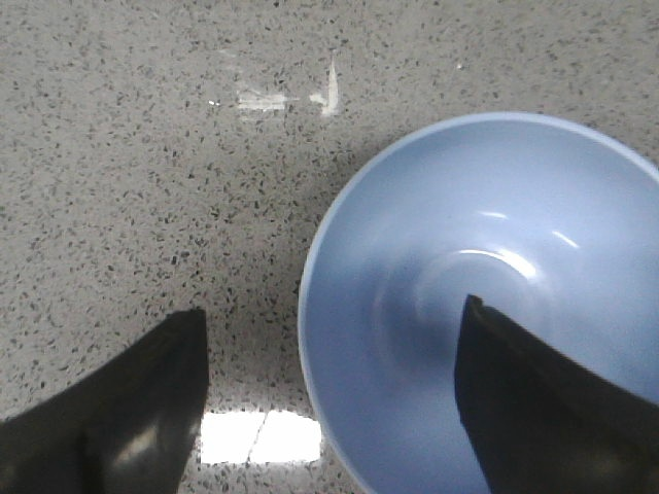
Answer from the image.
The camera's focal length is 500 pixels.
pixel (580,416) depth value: 7.1cm
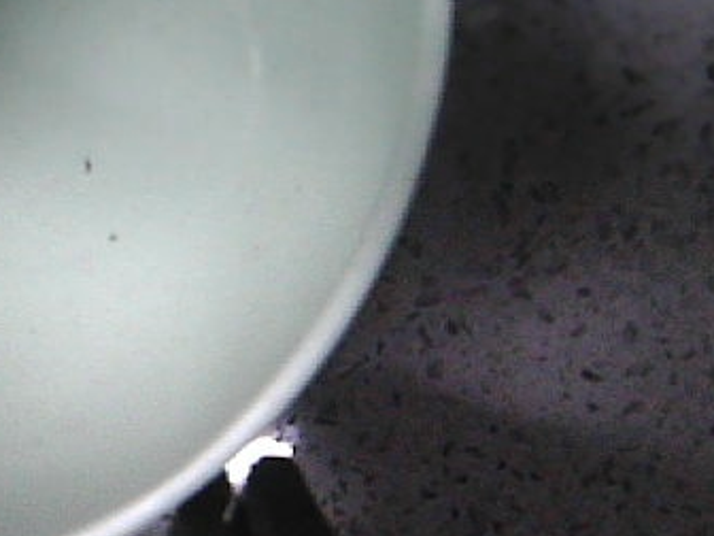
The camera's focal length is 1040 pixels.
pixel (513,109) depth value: 16.2cm
